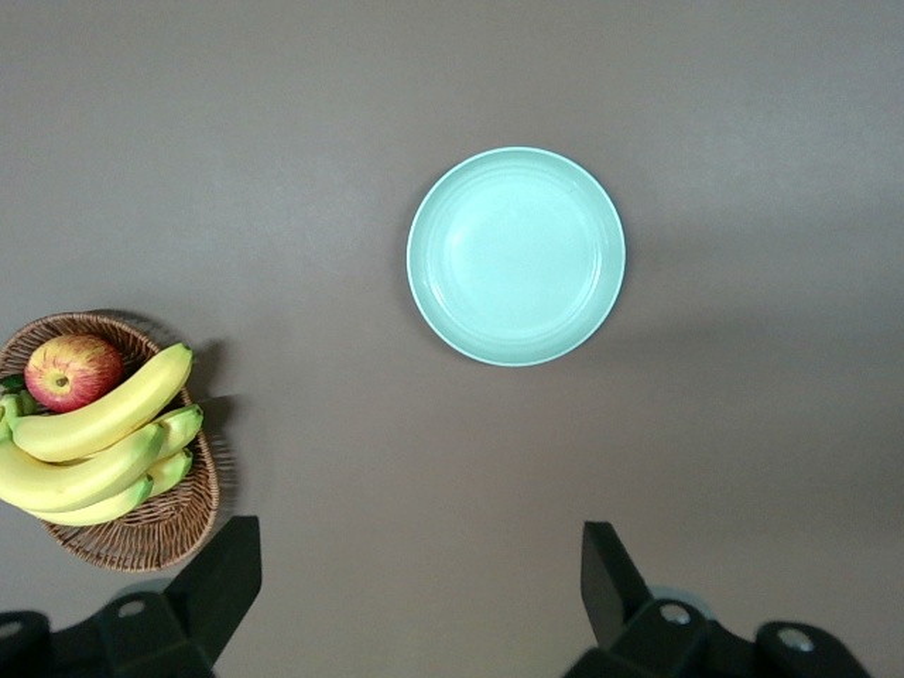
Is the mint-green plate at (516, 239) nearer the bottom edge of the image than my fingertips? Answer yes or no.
No
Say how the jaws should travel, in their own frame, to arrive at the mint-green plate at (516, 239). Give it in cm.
Right by 7cm, then up by 13cm, then forward by 36cm
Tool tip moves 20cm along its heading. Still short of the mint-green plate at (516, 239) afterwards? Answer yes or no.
Yes
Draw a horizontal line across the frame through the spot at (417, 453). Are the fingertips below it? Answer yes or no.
Yes
